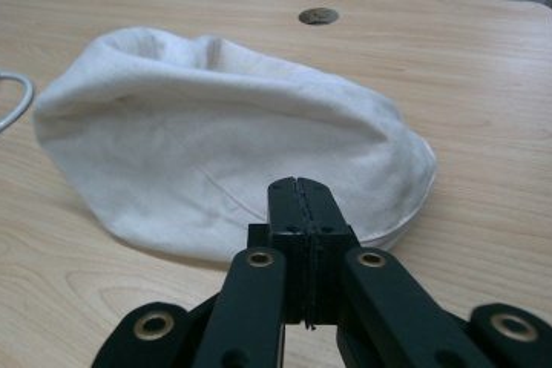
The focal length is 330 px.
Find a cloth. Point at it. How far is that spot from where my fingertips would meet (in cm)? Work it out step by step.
Where the fingertips would meet: pixel (294, 203), depth ≈ 11.2 cm
Cloth: pixel (181, 120), depth ≈ 18.8 cm
Forward = object depth - fingertip depth = 18.8 - 11.2 = 7.6 cm
Right of the fingertips ≈ -5.7 cm
Down from the fingertips ≈ -4.2 cm
Straight-line distance = √(forward² + right² + down²) = √(7.6² + (-5.7)² + (-4.2)²) = 10.4 cm
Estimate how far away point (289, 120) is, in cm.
17.4
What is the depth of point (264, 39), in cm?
38.4
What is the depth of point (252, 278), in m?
0.065
